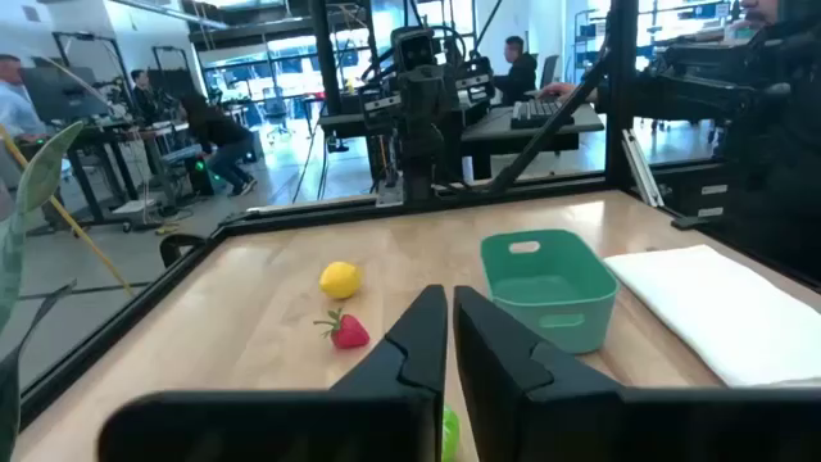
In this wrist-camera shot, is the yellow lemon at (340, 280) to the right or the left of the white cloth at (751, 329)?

Left

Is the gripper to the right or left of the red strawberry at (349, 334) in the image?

Right

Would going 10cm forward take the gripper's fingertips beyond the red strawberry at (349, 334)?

No

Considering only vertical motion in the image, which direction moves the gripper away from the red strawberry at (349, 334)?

Up

